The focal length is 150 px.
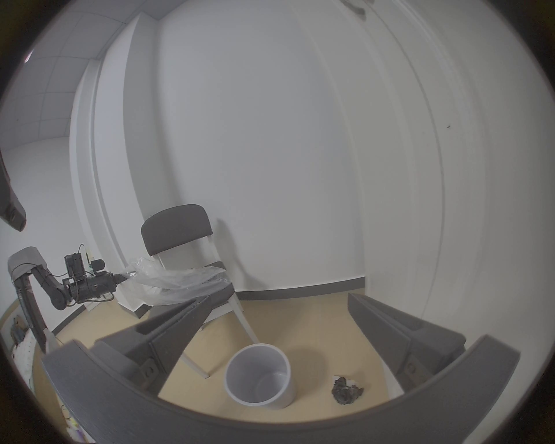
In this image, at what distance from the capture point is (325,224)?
0.775 m

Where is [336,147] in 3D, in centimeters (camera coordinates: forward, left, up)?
(65.1, -28.4, 36.2)

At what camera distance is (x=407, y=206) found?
0.217 metres

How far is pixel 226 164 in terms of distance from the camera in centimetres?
77.8

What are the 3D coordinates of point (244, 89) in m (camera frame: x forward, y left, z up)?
(0.631, 0.175, 0.716)

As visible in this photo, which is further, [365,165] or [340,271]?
[340,271]

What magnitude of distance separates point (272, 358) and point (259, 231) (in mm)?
627

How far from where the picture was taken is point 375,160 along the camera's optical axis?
0.985ft

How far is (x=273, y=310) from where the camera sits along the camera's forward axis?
35.33 inches

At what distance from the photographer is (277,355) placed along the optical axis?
42.5 cm

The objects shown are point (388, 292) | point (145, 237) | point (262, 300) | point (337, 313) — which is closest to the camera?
point (388, 292)

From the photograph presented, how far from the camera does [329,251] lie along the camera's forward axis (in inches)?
32.26

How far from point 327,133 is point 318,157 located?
0.428ft

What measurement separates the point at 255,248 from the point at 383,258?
693mm

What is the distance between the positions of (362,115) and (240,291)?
1174mm

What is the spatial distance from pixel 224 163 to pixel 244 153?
133mm

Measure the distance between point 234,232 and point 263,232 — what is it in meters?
0.183

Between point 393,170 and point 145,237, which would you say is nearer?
point 393,170

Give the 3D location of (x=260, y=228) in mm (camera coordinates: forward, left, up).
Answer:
(855, 98, -33)

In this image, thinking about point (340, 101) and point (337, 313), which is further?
point (337, 313)

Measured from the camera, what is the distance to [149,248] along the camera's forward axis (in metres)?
0.637

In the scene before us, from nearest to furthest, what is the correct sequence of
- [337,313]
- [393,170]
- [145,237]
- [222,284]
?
[393,170] → [222,284] → [145,237] → [337,313]

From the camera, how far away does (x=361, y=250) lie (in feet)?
2.532
